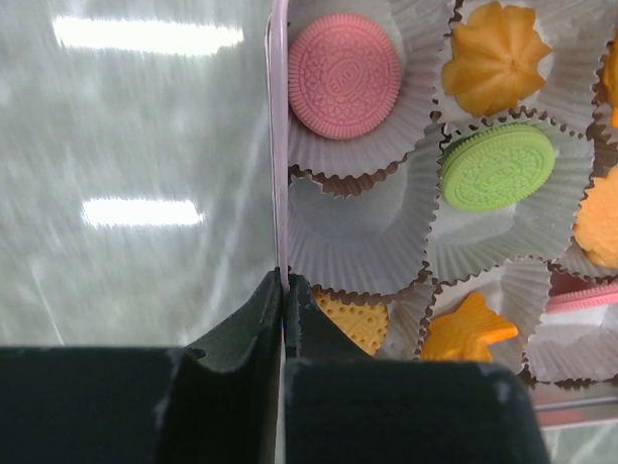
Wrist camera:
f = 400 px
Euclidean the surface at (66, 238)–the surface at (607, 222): 0.240 meters.
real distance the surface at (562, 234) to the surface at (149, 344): 0.201 meters.
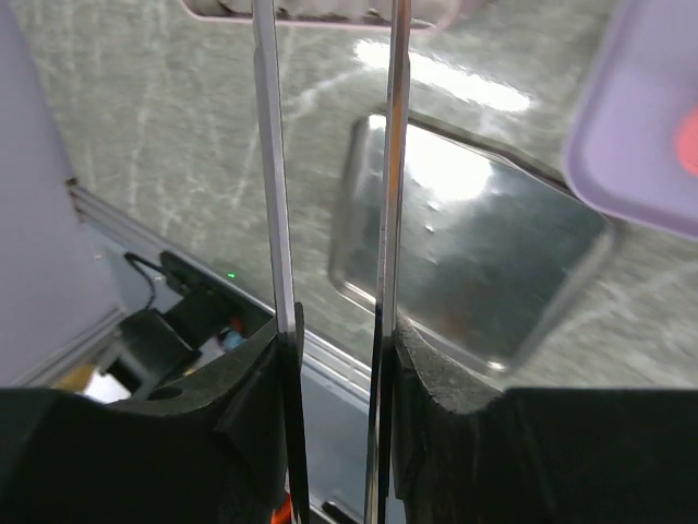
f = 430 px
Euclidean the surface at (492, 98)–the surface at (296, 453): 0.222 meters.
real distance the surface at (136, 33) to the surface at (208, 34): 0.092 meters.
